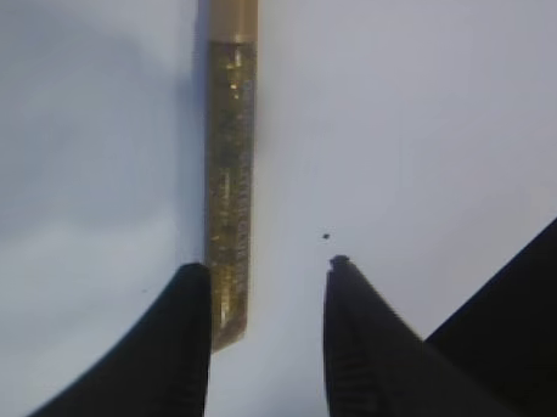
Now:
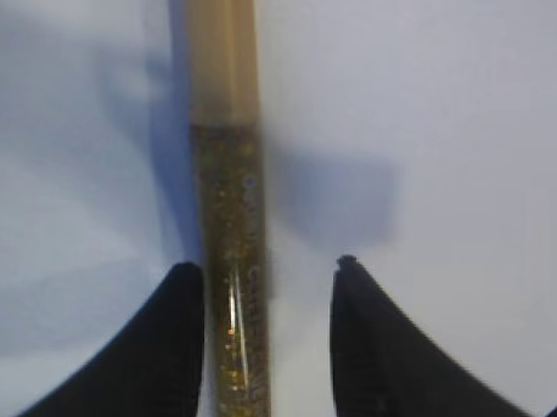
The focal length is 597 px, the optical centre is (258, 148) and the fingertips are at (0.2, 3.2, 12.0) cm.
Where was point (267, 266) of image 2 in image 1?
[254, 151]
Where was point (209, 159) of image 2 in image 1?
[221, 65]
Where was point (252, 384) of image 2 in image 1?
[237, 247]
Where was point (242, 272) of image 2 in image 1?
[236, 158]
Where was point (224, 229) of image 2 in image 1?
[226, 119]
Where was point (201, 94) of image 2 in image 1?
[218, 20]
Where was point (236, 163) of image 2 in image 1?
[239, 70]
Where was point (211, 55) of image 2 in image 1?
out of view
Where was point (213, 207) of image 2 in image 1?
[220, 102]
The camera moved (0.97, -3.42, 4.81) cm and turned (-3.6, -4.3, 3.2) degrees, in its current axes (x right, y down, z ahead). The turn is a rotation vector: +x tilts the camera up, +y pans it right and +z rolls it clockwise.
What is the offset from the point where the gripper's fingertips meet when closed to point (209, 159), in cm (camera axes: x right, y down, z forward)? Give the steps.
Match in image 1: (221, 65)
Lens distortion: small
With the camera's turn undone = (221, 65) rotated by (3.6, 4.3, -3.2) degrees = (260, 28)
Shift in y = 28 - 159 = -131 px
Pixels from centre = 28 - 148 = -120 px
Depth = (focal length * move down - pixels from centre * move ahead) / shift = (597 * (-3.42) - (-120) * 4.81) / (-131) = (-2041.74 - (-577.2)) / (-131) = -1464.54 / (-131) = 11.2 cm
Right of the camera = (x - centre x) * depth / focal length = (209 - 258) * 11.2 / 597 = -0.9 cm
Down from the camera = (y - centre y) * depth / focal length = (159 - 148) * 11.2 / 597 = 0.2 cm
From the fingertips = (right, down, depth) - fingertips = (-0.9, 0.2, 11.2) - (0.2, 3.2, 12.0) = (-1.1, -3.0, -0.8) cm
If I closed now, would that point be between the fingertips? no
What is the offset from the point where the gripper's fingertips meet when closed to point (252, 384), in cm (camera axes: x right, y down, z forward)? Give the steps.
Match in image 1: (237, 247)
Lens distortion: small
With the camera's turn undone = (237, 247) rotated by (3.6, 4.3, -3.2) degrees = (286, 209)
Shift in y = 209 - 384 = -175 px
Pixels from centre = 209 - 148 = 61 px
Depth = (focal length * move down - pixels from centre * move ahead) / shift = (597 * (-3.42) - 61 * 4.81) / (-175) = (-2041.74 - 293.41) / (-175) = -2335.15 / (-175) = 13.3 cm
Right of the camera = (x - centre x) * depth / focal length = (252 - 258) * 13.3 / 597 = -0.1 cm
Down from the camera = (y - centre y) * depth / focal length = (384 - 148) * 13.3 / 597 = 5.3 cm
From the fingertips = (right, down, depth) - fingertips = (-0.1, 5.3, 13.3) - (0.2, 3.2, 12.0) = (-0.3, 2.1, 1.3) cm
If I closed now, would that point be between the fingertips? no
